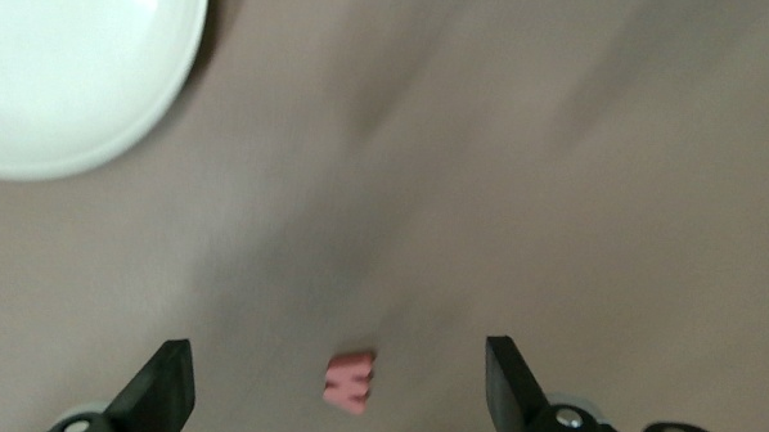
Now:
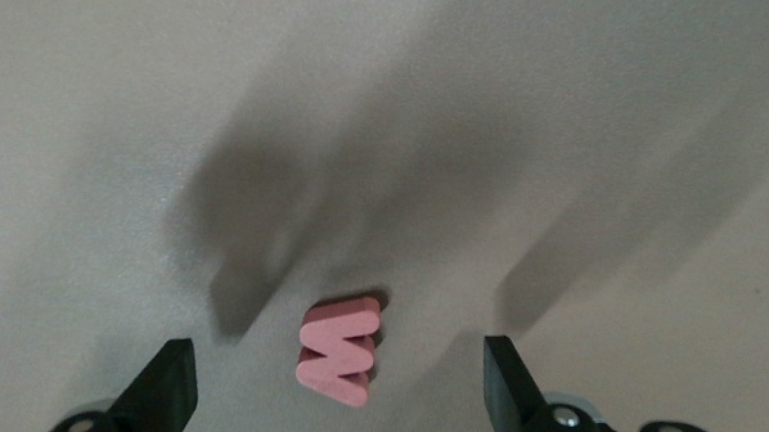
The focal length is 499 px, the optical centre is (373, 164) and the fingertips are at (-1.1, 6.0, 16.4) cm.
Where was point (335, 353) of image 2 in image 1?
[346, 385]
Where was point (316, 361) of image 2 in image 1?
[335, 390]
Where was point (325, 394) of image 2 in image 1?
[339, 408]
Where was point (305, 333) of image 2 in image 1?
[329, 374]
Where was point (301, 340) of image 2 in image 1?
[326, 377]
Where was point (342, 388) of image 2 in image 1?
[350, 405]
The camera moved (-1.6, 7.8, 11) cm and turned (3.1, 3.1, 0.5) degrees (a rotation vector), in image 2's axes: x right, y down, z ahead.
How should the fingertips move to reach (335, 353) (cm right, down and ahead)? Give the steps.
Same point in image 1: (346, 385)
Lens distortion: small
With the camera's turn undone = (346, 385) rotated by (-3.1, -3.1, -0.5) degrees = (320, 420)
Parallax in y = 420 - 353 = 67 px
Pixels from centre = 420 - 164 = 256 px
Depth = (focal length * move down - pixels from centre * move ahead) / parallax = (499 * 7.8 - 256 * 11) / 67 = (3892.2 - 2816) / 67 = 1076.2 / 67 = 16.1 cm
Right of the camera = (x - centre x) * depth / focal length = (335 - 373) * 16.1 / 499 = -1.2 cm
Down from the camera = (y - centre y) * depth / focal length = (353 - 164) * 16.1 / 499 = 6.1 cm
From the fingertips = (right, down, depth) - fingertips = (-1.2, 6.1, 16.1) - (-1.1, 6.0, 16.4) = (-0.1, 0.1, -0.3) cm
Would the fingertips close on that exact spot? yes
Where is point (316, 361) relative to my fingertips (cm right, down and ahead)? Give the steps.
Same point in image 1: (335, 390)
Lens distortion: small
With the camera's turn undone = (335, 390) rotated by (-3.1, -3.1, -0.5) degrees = (308, 425)
Parallax in y = 425 - 361 = 64 px
Pixels from centre = 425 - 164 = 261 px
Depth = (focal length * move down - pixels from centre * move ahead) / parallax = (499 * 7.8 - 261 * 11) / 64 = (3892.2 - 2871) / 64 = 1021.2 / 64 = 16.0 cm
Right of the camera = (x - centre x) * depth / focal length = (316 - 373) * 16.0 / 499 = -1.8 cm
Down from the camera = (y - centre y) * depth / focal length = (361 - 164) * 16.0 / 499 = 6.3 cm
From the fingertips = (right, down, depth) - fingertips = (-1.8, 6.3, 16.0) - (-1.1, 6.0, 16.4) = (-0.7, 0.3, -0.4) cm
Would the fingertips close on that exact spot? yes
